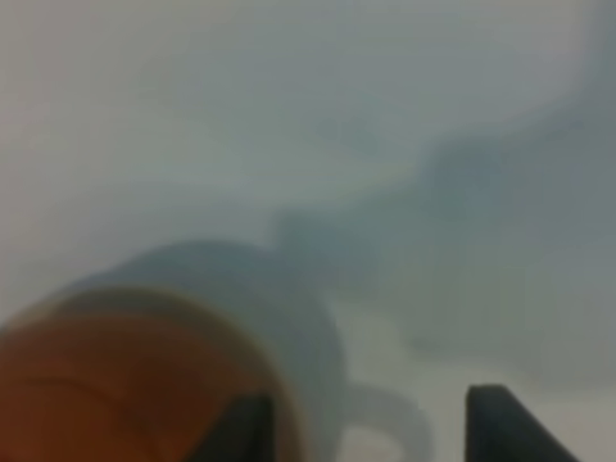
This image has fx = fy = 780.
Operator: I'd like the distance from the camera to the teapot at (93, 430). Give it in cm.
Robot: About 16.3 centimetres.
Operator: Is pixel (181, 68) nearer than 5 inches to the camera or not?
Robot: Nope.
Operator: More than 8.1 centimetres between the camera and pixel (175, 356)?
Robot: Yep.
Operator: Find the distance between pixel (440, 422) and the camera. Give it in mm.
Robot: About 216 millimetres.
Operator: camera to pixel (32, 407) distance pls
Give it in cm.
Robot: About 16.4 centimetres.
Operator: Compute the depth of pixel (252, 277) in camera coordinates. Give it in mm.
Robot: About 226 millimetres.
